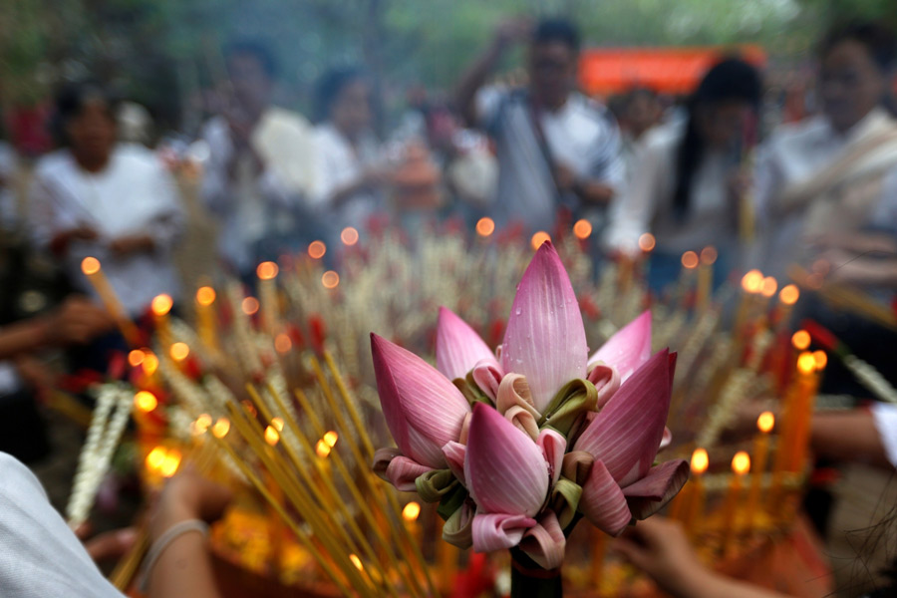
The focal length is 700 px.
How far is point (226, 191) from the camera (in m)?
2.57
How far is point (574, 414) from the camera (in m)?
0.65
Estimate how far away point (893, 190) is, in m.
1.72
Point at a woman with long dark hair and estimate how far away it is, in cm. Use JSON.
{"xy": [692, 173], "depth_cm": 201.4}
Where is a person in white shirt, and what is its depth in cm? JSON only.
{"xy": [255, 163], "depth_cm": 255.3}
